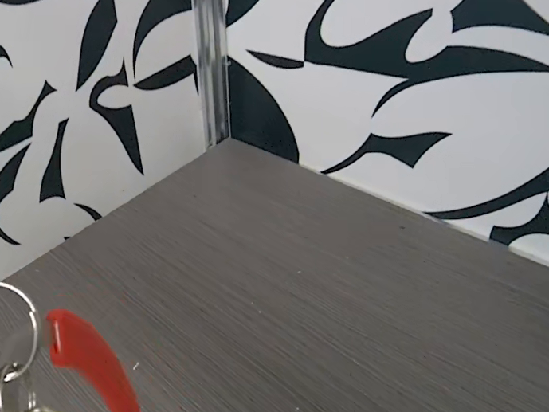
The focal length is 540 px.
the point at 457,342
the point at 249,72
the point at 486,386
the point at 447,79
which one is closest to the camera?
the point at 486,386

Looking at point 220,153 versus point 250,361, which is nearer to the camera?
point 250,361

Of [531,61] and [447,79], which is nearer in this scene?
[531,61]

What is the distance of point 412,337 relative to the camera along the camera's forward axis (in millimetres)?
579

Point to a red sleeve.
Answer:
[94,366]

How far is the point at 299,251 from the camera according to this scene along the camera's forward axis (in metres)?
0.682

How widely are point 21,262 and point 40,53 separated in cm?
28.1

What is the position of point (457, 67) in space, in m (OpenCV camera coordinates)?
(0.169, -0.126, 0.681)

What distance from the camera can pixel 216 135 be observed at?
3.086 feet

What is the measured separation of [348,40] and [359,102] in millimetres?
71

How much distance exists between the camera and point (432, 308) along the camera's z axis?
61.1 centimetres

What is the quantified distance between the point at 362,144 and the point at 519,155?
0.577 feet

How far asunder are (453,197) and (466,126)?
0.264ft

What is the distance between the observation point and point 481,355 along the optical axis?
1.855 ft

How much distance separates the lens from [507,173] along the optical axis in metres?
0.689

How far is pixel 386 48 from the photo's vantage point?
2.362 ft

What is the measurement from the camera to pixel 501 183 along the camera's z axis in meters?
0.698

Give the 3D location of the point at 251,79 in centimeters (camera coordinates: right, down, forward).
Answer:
(-4.6, -17.3, 87.1)

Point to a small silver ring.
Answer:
[6,328]
